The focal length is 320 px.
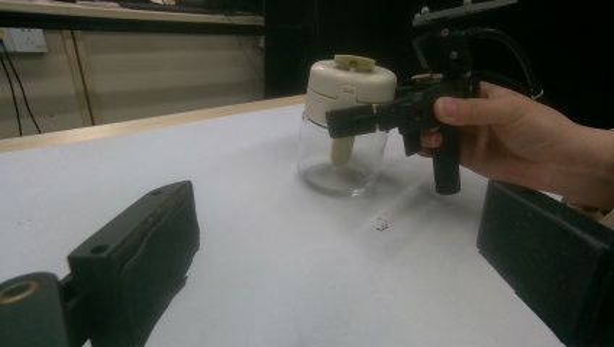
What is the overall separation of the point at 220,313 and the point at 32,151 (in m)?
0.29

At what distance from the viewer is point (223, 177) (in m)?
0.32

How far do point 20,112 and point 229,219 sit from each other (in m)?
1.36

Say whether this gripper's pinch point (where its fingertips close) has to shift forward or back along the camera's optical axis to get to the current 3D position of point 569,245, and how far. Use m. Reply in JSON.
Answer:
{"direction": "back", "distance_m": 0.047}

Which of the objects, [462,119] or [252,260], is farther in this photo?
[462,119]

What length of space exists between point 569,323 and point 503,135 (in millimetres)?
225

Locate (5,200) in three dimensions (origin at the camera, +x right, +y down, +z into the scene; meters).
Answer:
(-0.242, 0.021, 0.250)

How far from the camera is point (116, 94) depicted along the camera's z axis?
1365mm

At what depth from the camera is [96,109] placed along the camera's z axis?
52.17 inches

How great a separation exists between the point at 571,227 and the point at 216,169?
30.3 centimetres

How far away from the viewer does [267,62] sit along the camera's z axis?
1.62 meters

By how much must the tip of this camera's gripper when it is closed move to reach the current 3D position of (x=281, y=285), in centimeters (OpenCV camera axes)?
(-2.6, 6.5, 8.9)

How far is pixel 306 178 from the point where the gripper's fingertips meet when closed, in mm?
200

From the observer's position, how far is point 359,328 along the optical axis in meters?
0.18

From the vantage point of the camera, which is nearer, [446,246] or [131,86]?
[446,246]

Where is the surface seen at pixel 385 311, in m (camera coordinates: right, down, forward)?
(0.048, 0.085, 0.193)

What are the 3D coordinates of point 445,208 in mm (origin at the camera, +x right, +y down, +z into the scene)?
(134, 34, 305)

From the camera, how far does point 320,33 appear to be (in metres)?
1.25

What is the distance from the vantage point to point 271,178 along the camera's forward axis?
1.066 ft

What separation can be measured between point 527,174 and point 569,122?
0.05m

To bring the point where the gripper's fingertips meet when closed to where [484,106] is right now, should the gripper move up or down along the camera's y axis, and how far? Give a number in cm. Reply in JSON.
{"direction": "up", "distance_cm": 6.0}

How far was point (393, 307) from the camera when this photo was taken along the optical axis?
0.20 meters

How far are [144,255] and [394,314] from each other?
16.8cm

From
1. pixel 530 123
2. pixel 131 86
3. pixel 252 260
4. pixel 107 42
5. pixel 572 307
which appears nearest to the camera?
pixel 572 307

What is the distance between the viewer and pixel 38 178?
28.1cm

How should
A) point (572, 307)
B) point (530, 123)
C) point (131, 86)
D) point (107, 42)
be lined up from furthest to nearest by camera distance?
point (131, 86), point (107, 42), point (530, 123), point (572, 307)

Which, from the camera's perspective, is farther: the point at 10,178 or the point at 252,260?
the point at 10,178
